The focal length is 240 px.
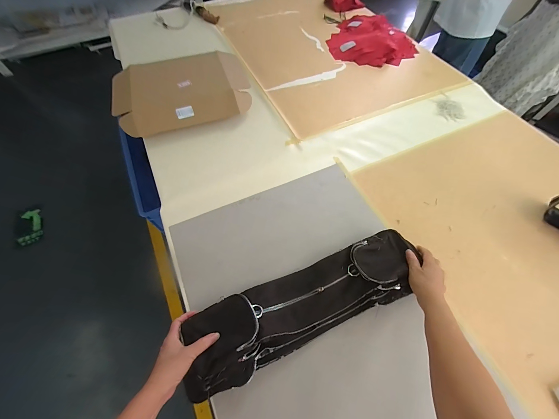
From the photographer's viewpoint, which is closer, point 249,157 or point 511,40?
point 249,157

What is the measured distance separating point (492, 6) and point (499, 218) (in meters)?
1.066

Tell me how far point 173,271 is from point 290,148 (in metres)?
0.480

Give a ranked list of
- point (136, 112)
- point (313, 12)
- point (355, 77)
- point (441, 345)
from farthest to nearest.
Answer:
point (313, 12)
point (355, 77)
point (136, 112)
point (441, 345)

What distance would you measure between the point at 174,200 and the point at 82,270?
4.838ft

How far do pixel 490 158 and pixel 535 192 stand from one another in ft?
0.479

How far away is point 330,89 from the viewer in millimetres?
862

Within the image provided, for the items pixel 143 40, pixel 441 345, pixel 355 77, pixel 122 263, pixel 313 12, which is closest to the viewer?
pixel 441 345

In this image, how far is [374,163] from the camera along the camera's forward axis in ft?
2.378

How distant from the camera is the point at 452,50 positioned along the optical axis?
1223 mm

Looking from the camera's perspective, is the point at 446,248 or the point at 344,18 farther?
the point at 344,18

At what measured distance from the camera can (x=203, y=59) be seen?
2.401ft

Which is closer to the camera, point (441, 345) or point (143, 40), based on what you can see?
point (441, 345)

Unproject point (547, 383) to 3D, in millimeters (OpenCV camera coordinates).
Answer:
(530, 343, 465)

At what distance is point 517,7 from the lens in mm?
1233

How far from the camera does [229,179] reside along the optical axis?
2.297 ft

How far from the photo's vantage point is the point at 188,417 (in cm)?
97.2

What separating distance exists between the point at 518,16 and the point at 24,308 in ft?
10.104

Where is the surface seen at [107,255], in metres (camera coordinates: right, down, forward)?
(-1.201, 0.324, 1.645)

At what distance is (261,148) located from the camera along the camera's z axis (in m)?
0.740

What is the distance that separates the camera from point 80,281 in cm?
153.8

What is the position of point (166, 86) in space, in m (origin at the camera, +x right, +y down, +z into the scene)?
(-0.337, -0.369, 0.704)

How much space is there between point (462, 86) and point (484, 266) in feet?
2.290
